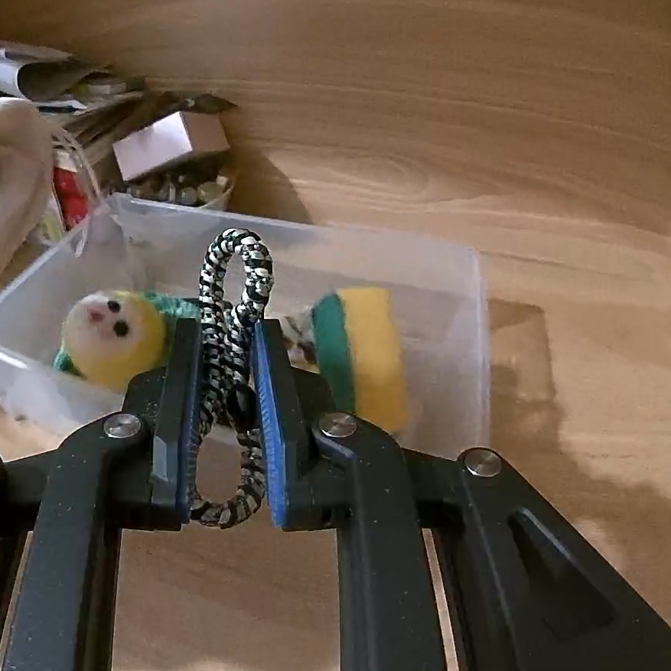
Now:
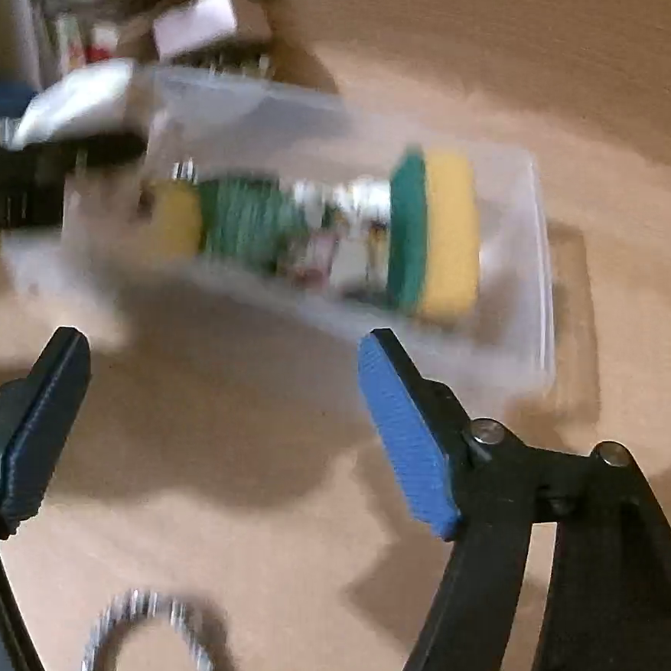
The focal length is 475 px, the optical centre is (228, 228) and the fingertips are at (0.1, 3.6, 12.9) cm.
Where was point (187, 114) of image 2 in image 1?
[150, 233]
